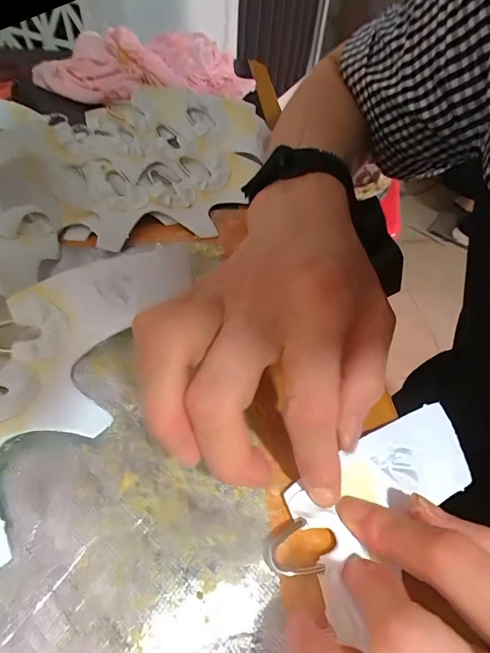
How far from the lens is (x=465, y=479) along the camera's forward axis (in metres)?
0.187

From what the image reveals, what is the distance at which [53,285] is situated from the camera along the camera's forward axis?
0.691ft

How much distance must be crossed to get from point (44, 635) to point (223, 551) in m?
0.064

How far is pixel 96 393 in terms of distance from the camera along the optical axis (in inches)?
7.62

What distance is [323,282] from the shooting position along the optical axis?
0.496 ft

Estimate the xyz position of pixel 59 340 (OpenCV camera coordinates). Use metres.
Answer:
(-0.094, 0.007, 0.207)

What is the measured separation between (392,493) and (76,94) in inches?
16.50

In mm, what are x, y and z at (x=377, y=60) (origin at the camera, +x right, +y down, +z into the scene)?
(90, -182, 278)

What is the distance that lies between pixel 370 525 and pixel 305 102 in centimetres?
33.7

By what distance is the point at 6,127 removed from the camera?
0.999ft

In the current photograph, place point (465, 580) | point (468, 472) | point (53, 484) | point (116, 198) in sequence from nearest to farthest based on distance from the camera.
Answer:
point (465, 580), point (53, 484), point (468, 472), point (116, 198)

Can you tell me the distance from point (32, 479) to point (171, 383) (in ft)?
0.259

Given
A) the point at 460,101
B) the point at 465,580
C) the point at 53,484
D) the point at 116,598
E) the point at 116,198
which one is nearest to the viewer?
the point at 465,580

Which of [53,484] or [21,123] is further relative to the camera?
[21,123]

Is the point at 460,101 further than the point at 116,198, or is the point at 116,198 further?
the point at 116,198

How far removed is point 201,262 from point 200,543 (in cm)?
15.7

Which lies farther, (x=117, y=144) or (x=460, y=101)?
(x=117, y=144)

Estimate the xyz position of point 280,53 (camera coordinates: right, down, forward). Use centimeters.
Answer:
(7.4, -56.7, 84.5)

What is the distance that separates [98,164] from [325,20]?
1005 mm

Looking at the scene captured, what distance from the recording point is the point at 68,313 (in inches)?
8.28

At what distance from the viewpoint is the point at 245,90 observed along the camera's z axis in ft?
1.318

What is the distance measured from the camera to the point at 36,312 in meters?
0.208

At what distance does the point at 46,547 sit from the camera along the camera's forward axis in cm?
15.1
